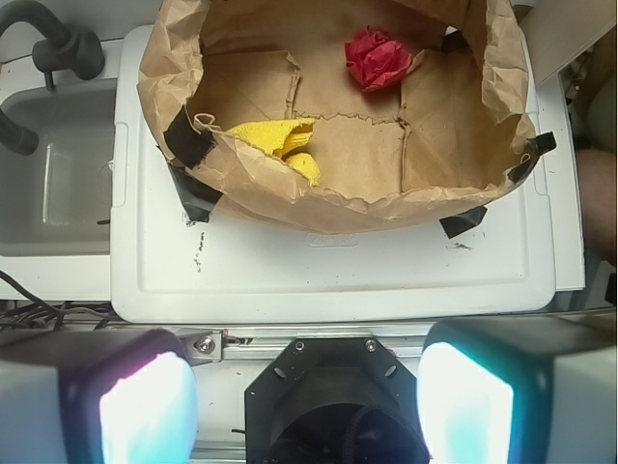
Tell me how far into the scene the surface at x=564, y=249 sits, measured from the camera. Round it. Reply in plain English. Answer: Around 0.28 m.
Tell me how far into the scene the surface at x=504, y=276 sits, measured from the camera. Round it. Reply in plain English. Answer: Around 0.28 m.
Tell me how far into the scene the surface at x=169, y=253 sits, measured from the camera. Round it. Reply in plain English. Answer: Around 0.29 m.
